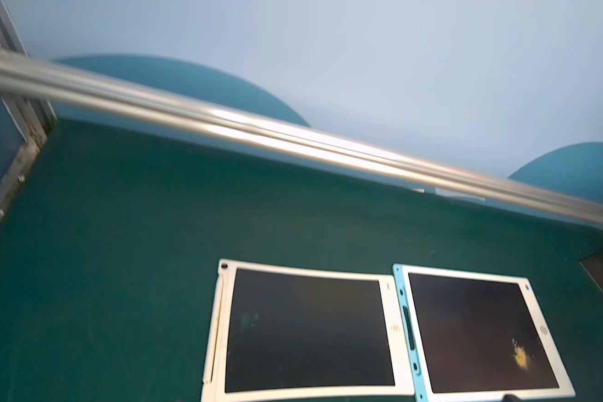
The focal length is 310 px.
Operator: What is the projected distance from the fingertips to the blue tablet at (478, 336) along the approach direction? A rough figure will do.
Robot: roughly 0.28 m
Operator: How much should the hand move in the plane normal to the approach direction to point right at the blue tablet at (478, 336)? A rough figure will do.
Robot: right 0.21 m; down 0.26 m
